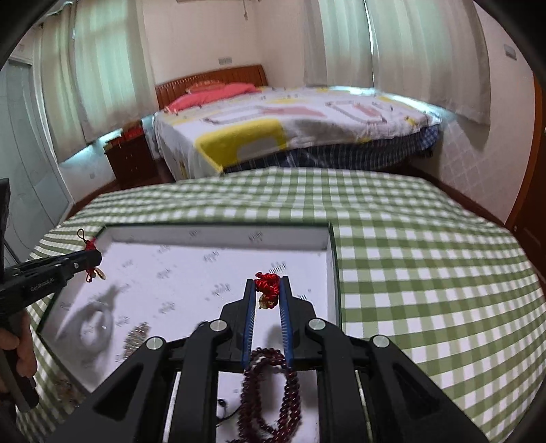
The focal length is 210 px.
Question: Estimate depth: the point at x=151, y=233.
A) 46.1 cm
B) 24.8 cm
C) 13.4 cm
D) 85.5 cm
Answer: B

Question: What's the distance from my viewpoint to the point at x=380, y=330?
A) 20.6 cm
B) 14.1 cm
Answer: B

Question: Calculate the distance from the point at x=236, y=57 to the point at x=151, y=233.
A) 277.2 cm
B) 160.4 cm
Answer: A

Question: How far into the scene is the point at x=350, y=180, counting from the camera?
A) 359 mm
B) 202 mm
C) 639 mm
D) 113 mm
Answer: A

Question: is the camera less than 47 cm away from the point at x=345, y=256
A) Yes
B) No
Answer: A

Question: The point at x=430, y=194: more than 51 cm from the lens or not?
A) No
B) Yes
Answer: A

